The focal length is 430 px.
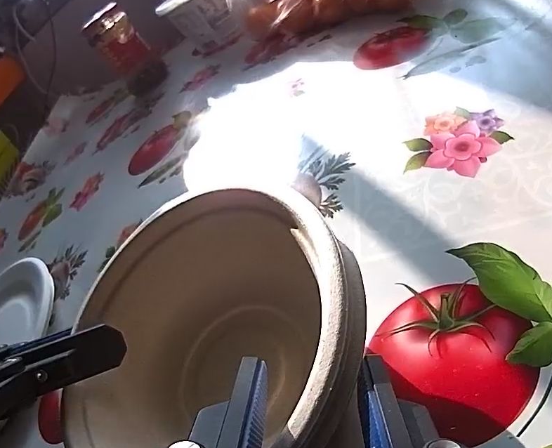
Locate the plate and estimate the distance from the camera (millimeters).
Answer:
(10, 304), 365 millimeters

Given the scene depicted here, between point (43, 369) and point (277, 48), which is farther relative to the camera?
point (277, 48)

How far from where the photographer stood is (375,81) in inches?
11.42

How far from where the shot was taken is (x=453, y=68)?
25.5 cm

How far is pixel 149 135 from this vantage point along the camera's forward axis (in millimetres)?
455

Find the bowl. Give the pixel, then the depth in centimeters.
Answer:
(203, 286), 19.2 centimeters

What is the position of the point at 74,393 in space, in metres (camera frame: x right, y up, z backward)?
(-0.087, -0.070, -0.160)

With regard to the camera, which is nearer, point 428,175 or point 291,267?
point 291,267

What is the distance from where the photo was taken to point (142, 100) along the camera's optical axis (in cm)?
56.6

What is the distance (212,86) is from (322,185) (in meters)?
0.256

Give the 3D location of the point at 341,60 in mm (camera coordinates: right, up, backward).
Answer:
(52, 136, -337)

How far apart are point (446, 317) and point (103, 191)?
37.5 cm

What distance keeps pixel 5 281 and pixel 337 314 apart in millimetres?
398

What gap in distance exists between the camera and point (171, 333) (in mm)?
192

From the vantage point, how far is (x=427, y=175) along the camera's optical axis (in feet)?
0.684

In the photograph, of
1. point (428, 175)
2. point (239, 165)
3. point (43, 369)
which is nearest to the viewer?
point (43, 369)

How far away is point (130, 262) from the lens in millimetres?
190

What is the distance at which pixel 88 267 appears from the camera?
1.131 ft

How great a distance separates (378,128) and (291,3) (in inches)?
8.88
